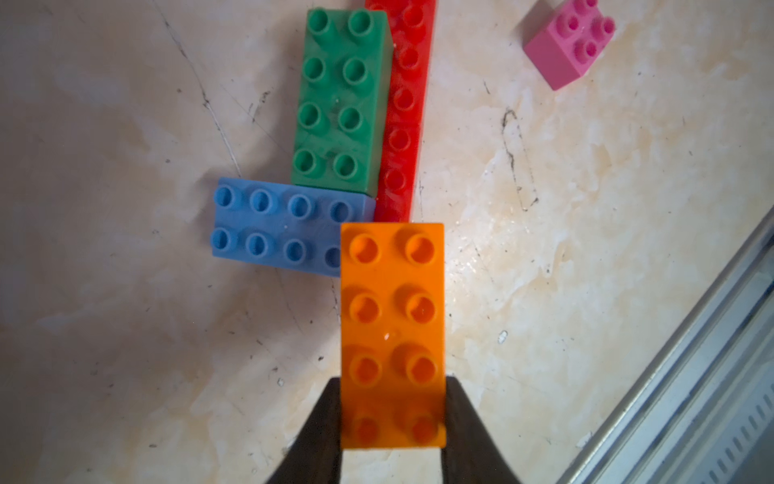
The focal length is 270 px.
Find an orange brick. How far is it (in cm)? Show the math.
Position in the image: (393, 368)
Opposite edges: (341, 335), (443, 335)
Size in the image = 443 − 341 = 102 px
Physical size ≈ 3.1 cm
Distance = focal length × physical size / size in the image = 270 × 3.1 / 102 = 8.2 cm
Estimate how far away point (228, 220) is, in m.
0.11
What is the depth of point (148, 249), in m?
0.12
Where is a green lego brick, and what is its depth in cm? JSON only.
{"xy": [348, 42], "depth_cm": 10.4}
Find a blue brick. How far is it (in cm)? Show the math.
Position in the image: (278, 224)
Opposite edges: (285, 268), (296, 186)
Size in the image = √((296 − 285)² + (268 − 186)²) = 83 px
Physical size ≈ 3.1 cm
Distance = focal length × physical size / size in the image = 270 × 3.1 / 83 = 10.1 cm
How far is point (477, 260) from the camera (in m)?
0.16
